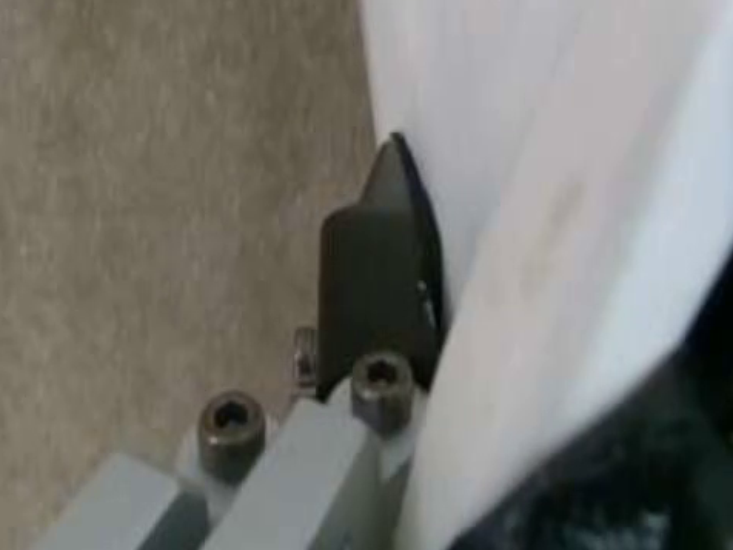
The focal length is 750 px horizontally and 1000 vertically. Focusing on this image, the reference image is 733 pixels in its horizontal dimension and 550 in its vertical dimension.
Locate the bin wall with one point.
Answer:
[601, 26]

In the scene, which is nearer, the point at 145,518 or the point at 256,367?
the point at 145,518

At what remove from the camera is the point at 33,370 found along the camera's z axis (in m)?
0.35

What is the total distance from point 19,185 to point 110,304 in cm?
5.9

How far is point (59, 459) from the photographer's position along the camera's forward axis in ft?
1.18

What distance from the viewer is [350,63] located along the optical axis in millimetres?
381

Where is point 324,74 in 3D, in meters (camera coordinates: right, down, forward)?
(-0.021, -0.076, 0.378)

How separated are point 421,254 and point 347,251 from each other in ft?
0.04

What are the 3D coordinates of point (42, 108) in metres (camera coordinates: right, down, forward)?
(-0.151, -0.058, 0.346)

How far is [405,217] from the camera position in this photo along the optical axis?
13.3 centimetres

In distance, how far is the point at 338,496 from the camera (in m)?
0.09

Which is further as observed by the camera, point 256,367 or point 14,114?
point 256,367

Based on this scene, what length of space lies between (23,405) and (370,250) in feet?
0.92

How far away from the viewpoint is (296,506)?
0.09 metres

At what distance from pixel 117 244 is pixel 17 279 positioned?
1.83 inches

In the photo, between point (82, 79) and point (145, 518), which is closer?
point (145, 518)

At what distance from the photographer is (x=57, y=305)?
0.35 m

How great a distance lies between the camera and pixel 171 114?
361 millimetres
